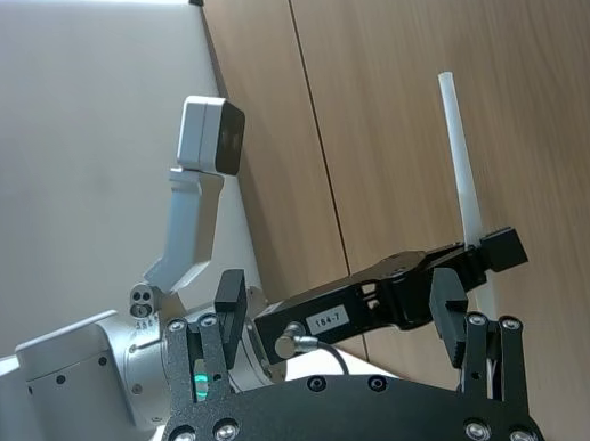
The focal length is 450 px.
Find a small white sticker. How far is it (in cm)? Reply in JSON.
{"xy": [334, 317], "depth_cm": 23.8}
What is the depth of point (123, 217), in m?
0.765
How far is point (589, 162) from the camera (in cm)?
29.9
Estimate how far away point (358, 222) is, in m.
0.545
